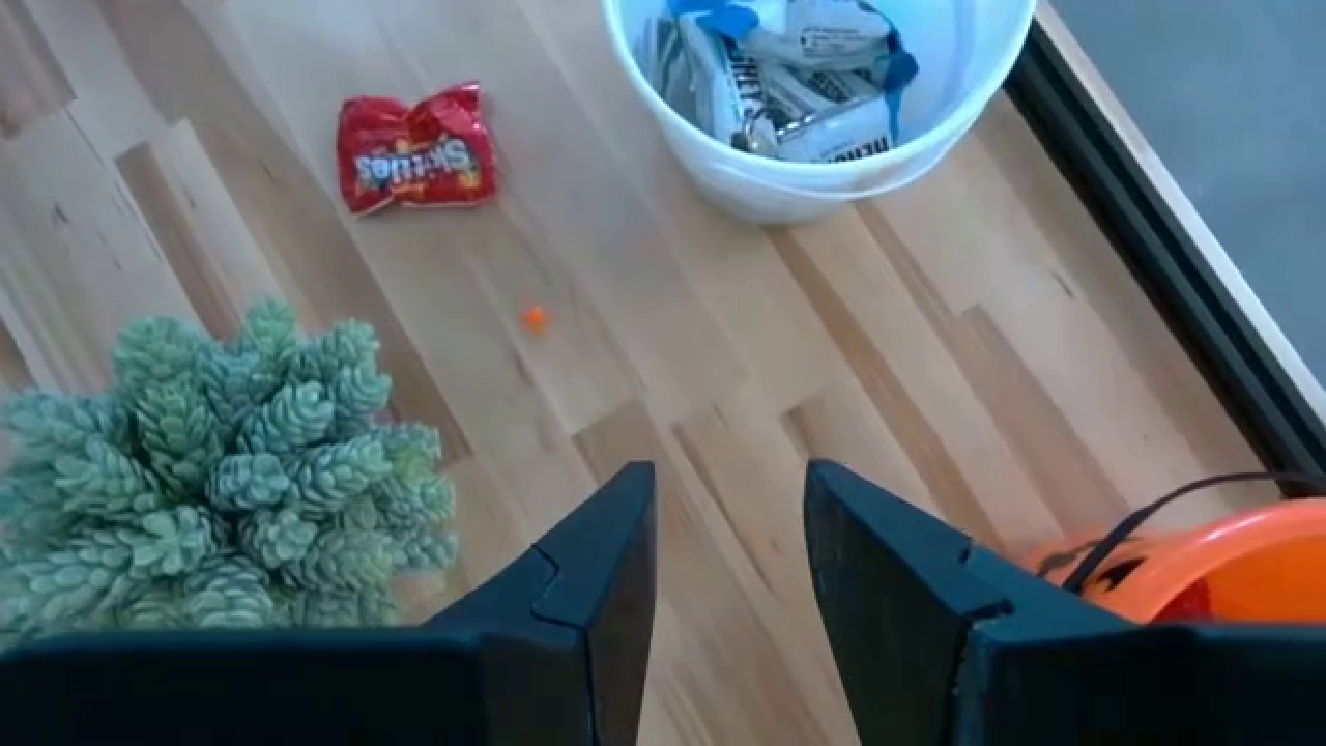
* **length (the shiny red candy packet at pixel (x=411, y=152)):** 0.075 m
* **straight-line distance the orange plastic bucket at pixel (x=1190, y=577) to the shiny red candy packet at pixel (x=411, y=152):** 0.351 m
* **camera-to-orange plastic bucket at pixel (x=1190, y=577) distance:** 0.188 m
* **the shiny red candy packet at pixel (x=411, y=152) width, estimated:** 0.048 m
